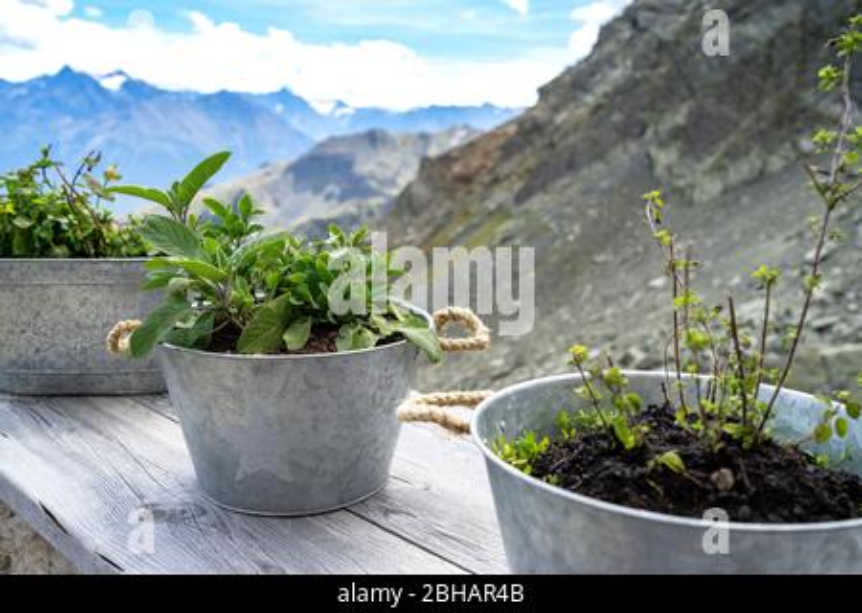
In the real scene, the herb plant at x=261, y=280 and the metal planter with rope handle at x=294, y=418 are separated by 15.9 centimetres, point to point.
The estimate for the length of the herb plant at x=261, y=280 is 31.3 centimetres.
